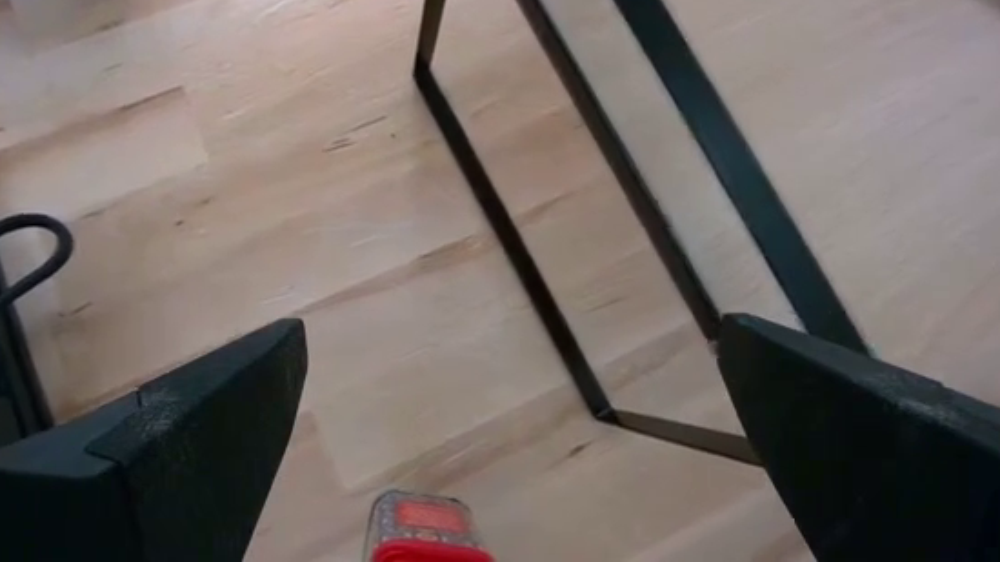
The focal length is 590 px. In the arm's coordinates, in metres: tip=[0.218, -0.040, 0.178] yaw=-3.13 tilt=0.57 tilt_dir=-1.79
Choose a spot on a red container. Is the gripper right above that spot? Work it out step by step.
Red container: pixel (419, 524)
Where the gripper would land: (416, 356)
Offset right in the image ≈ -0.003 m
Offset up in the image ≈ -0.064 m
Image right, in the arm's axes = (cos(yaw), sin(yaw)) = (cos(-3.13), sin(-3.13)) = (-1.000, -0.012)
Image up, in the arm's axes = (-sin(yaw), cos(yaw)) = (0.012, -1.000)
Move = offset right × image right + offset up × image up = -0.003 × (-1.000, -0.012) + (-0.064) × (0.012, -1.000) = (0.002, 0.064) m
Target = tip + move = (0.218, -0.040) + (0.002, 0.064) = (0.220, 0.024) m
Length of the move = √(0.002² + 0.064²) = 0.064 m
Lined up (within 0.02 m)? 0.064 ≥ 0.02, so no
